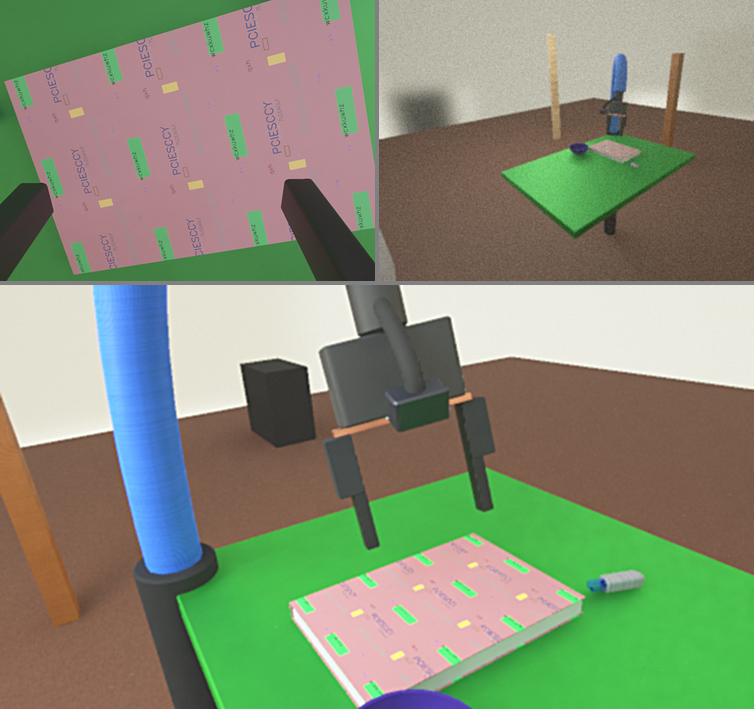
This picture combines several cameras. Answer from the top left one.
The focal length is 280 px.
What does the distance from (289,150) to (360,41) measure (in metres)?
0.083

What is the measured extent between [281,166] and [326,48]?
0.254 feet

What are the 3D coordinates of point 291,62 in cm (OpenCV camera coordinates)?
(6.4, -4.7, 17.3)

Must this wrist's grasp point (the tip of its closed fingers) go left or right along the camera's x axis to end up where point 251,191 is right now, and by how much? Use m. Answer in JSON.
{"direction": "right", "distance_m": 0.052}

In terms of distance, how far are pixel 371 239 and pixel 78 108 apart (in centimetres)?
23.1

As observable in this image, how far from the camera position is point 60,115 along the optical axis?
20.0 centimetres

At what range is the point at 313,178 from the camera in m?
0.185

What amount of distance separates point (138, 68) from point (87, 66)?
35 mm

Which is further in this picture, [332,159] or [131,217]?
[131,217]

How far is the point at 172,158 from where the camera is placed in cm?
19.5

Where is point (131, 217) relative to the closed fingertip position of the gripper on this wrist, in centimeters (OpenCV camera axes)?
(-3.2, 3.4, 9.0)

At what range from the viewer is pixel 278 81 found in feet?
0.577

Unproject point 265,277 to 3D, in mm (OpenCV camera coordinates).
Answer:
(62, 109, 224)

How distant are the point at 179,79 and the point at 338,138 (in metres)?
0.108

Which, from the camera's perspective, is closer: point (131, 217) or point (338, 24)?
point (338, 24)

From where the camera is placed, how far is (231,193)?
19.5 centimetres

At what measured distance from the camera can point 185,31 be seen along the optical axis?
6.98 inches

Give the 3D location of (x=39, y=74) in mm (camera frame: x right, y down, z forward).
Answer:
(-103, -46, 195)

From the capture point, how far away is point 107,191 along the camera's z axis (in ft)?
0.678

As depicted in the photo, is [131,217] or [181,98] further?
[131,217]

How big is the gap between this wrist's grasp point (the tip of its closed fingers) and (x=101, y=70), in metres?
0.111

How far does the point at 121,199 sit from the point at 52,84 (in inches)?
3.70

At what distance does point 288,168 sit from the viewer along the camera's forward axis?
18.6 cm

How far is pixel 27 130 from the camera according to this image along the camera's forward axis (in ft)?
0.674

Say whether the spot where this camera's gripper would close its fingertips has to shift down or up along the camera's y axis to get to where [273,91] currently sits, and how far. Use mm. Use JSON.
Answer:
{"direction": "up", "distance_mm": 54}
